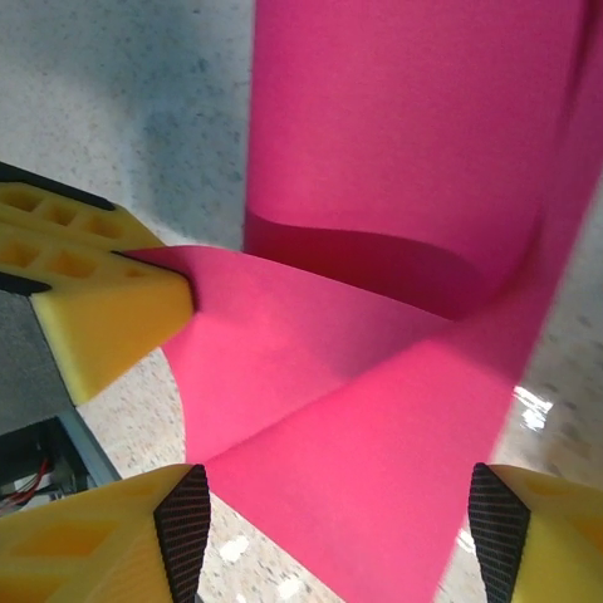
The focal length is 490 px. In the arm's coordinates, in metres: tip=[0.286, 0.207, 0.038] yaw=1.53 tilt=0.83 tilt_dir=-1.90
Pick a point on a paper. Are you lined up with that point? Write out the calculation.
Paper: at (432, 138)
Going straight down, the gripper lands at: (439, 430)
Gap right in the picture ~ -0.005 m
Gap up in the picture ~ 0.065 m
Picture right, in the arm's axes = (cos(yaw), sin(yaw)) = (cos(1.53), sin(1.53)) = (0.041, 0.999)
Picture up, in the arm's axes = (-sin(yaw), cos(yaw)) = (-0.999, 0.041)
Move = gap right * picture right + gap up * picture up = -0.005 * (0.041, 0.999) + 0.065 * (-0.999, 0.041) = (-0.065, -0.002) m
New position = tip + move = (0.286, 0.207) + (-0.065, -0.002) = (0.221, 0.205) m
Distance to move = sqrt((-0.065)**2 + (-0.002)**2) = 0.065 m
Lined up (within 0.02 m)? 0.065 >= 0.02, so no
